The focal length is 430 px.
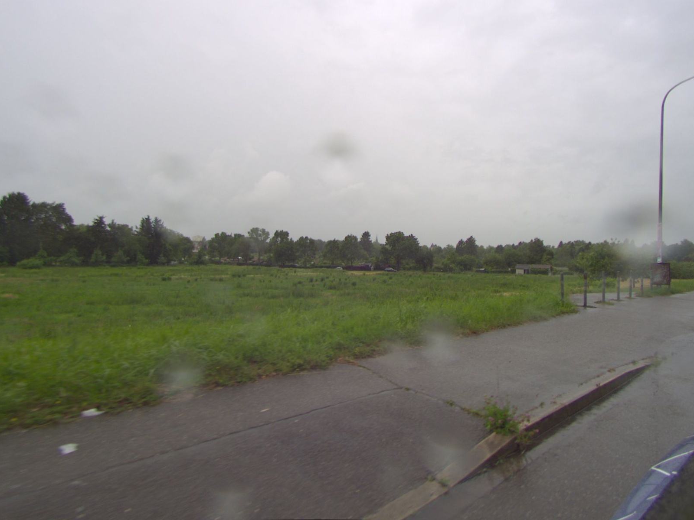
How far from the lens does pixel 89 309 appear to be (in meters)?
27.3

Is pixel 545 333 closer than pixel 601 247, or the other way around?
pixel 545 333

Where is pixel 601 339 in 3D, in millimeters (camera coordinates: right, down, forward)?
(4524, 1360, 8010)

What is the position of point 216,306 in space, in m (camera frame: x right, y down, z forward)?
(-9.09, 3.10, 29.43)

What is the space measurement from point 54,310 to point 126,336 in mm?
12414

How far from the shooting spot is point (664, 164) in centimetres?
1887

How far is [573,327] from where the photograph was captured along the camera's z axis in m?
8.80

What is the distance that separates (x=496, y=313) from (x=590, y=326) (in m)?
2.04

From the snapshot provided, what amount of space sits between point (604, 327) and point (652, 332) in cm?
104

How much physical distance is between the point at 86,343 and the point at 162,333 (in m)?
3.17

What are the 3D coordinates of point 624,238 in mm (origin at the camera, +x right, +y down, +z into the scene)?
(33943, -2554, 55250)

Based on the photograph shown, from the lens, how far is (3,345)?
50.0 feet

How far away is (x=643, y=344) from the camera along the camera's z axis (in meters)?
7.90

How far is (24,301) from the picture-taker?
101 feet

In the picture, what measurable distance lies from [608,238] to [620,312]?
51045 mm

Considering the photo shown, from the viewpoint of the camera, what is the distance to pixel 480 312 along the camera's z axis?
29.0 feet

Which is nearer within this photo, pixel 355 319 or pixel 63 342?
pixel 355 319

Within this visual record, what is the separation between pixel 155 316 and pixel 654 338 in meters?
24.5

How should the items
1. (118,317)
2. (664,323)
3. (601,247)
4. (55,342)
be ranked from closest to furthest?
(664,323), (55,342), (118,317), (601,247)

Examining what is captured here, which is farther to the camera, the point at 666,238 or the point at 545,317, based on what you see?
the point at 666,238

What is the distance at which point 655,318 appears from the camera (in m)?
10.8

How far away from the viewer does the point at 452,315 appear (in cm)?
809

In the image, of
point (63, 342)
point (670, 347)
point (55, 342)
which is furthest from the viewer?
point (63, 342)
